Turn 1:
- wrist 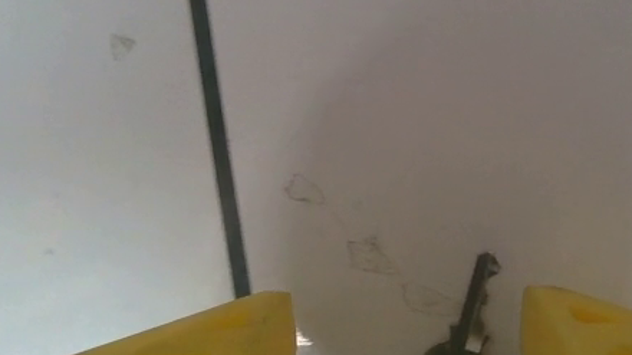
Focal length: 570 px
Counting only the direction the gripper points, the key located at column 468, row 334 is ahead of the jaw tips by six millimetres.
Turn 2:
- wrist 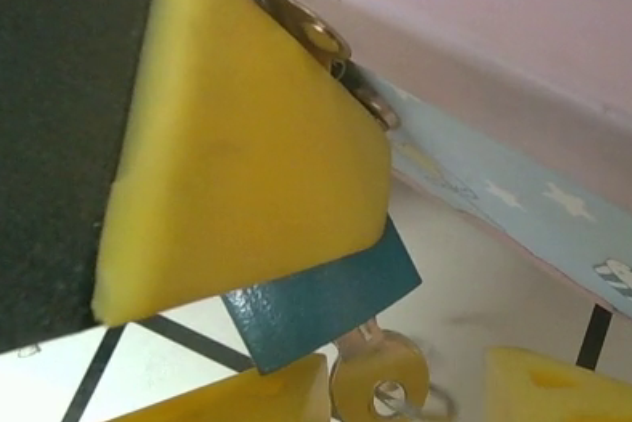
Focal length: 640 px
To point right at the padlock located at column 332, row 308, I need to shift ten millimetres left and seventeen millimetres up.
